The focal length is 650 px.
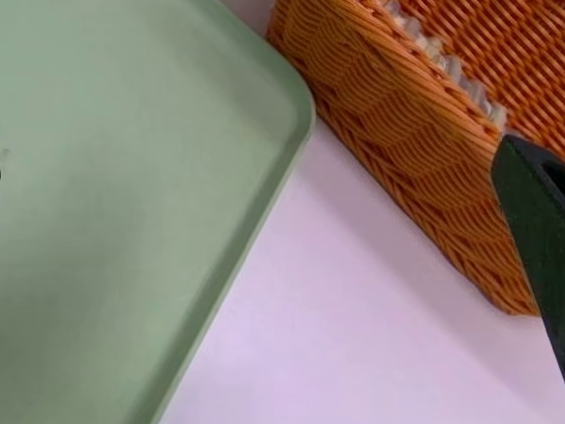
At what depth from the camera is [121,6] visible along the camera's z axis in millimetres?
320

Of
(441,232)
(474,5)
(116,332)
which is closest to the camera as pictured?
(116,332)

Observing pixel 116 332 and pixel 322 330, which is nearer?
pixel 116 332

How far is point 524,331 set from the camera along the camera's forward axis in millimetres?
406

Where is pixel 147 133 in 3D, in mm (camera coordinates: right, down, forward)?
(-64, -37, 298)

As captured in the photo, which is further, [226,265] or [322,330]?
[322,330]

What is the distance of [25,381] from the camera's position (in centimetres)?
22.2

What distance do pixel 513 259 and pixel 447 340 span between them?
0.179 feet

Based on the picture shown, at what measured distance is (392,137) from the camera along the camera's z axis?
351mm

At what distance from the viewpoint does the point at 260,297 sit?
11.86 inches

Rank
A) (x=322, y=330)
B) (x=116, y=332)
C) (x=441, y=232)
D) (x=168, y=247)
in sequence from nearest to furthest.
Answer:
1. (x=116, y=332)
2. (x=168, y=247)
3. (x=322, y=330)
4. (x=441, y=232)

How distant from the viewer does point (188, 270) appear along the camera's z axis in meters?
0.281

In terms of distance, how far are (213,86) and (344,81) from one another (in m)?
0.068

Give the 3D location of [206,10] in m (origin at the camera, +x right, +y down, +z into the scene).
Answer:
(-0.042, -0.111, 0.349)

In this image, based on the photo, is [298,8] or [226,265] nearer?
[226,265]

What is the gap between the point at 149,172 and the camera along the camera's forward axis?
0.289m

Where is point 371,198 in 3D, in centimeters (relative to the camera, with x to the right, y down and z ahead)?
(4.8, -0.8, 37.6)

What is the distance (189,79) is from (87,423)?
6.91 inches

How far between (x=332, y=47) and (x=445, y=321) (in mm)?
160

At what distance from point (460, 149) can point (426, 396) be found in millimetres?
123

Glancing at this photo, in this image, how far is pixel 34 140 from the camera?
0.261 m

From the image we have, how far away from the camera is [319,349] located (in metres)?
0.309

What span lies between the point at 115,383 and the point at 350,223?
0.535ft
